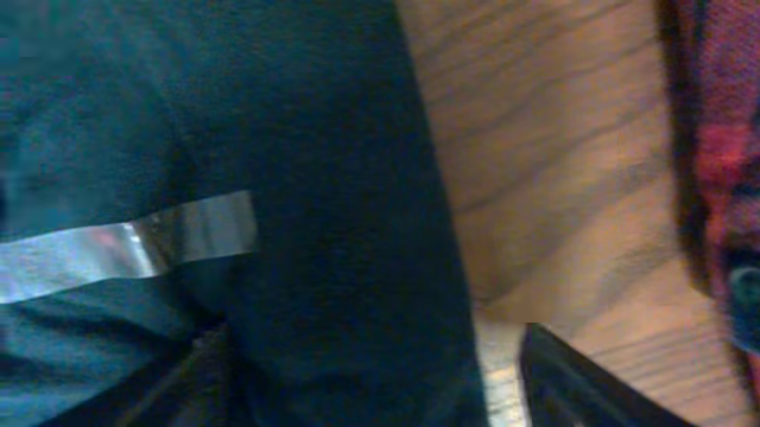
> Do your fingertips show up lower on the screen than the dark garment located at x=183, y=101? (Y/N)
Y
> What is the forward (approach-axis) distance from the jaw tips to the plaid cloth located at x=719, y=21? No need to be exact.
1in
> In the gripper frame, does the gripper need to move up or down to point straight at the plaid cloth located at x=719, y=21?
up
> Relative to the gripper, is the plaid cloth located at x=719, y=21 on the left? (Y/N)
N
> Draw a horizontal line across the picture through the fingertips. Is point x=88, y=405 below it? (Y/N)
Y
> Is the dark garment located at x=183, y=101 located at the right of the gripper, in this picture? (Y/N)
N
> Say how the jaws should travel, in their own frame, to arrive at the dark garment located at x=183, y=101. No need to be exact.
2in left / 2in up / 1in forward
